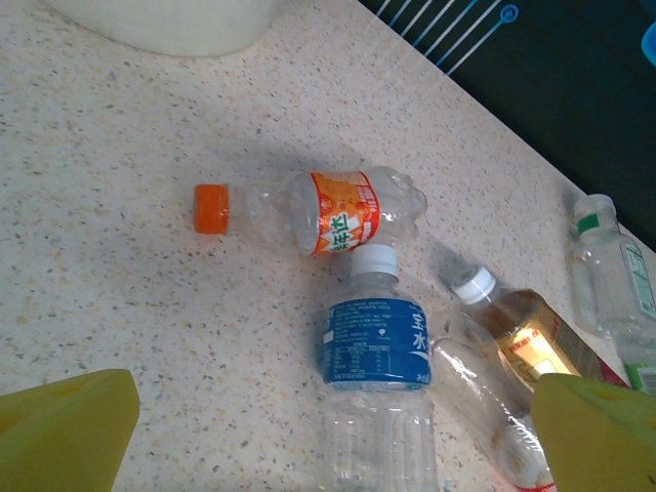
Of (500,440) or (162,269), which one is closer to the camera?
(162,269)

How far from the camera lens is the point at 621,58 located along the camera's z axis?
42.0 cm

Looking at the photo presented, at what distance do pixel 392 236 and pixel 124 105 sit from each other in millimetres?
197

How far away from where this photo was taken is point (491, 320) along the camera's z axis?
29.8 centimetres

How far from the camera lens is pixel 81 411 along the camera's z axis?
0.245ft

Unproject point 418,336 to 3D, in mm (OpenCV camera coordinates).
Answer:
(52, 52, 227)

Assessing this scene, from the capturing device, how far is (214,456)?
211 mm

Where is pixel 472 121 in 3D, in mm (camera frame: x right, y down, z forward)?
(169, -145, 466)

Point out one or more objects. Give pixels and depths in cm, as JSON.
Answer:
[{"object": "blue-labelled bottle", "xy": [374, 343], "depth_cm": 21.9}, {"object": "orange-labelled bottle", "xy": [343, 213], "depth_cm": 24.7}, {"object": "bin", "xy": [174, 26], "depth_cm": 26.6}]

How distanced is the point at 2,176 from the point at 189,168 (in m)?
0.099

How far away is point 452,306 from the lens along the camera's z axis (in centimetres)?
32.6

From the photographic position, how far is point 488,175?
0.441 m

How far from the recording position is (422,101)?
1.410 feet

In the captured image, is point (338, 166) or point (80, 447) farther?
point (338, 166)

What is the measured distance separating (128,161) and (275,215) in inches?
3.93

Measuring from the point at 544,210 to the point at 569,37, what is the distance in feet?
0.614

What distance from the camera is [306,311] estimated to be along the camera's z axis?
0.270 meters

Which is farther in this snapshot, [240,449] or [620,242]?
[620,242]
